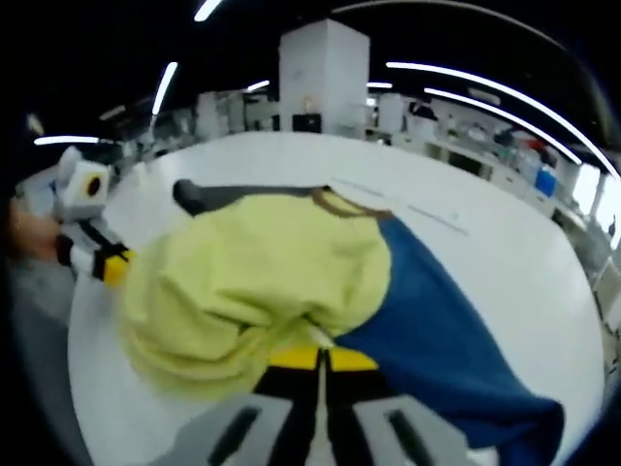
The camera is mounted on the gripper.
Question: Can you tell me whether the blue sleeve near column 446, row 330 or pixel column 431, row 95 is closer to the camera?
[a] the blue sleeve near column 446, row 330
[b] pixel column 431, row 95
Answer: [a]

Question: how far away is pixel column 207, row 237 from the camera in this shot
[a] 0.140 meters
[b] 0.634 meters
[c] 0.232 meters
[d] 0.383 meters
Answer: [a]

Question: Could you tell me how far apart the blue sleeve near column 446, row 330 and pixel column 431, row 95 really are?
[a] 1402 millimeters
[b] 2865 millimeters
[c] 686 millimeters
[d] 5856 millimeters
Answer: [d]

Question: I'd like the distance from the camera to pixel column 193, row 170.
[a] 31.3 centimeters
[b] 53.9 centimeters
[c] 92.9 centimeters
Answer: [b]

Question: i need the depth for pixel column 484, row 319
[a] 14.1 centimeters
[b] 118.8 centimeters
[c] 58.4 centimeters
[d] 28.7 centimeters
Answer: [a]

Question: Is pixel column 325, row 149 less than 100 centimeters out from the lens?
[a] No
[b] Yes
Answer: [b]

